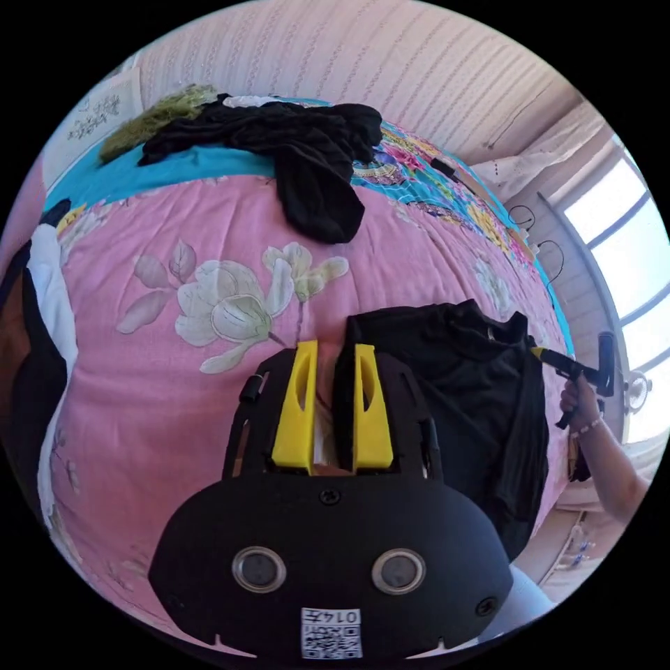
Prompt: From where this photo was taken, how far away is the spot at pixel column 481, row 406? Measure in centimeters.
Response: Approximately 20.9 centimeters.

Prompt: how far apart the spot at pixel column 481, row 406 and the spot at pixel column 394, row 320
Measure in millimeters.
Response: ~170 millimeters

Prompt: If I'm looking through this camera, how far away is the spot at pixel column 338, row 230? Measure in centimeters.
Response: 19.5 centimeters from the camera.

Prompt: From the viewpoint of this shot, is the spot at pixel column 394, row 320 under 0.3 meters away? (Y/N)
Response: Y.

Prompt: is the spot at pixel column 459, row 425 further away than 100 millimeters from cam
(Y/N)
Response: Y.

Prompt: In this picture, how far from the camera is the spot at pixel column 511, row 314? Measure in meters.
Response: About 0.310 meters from the camera.

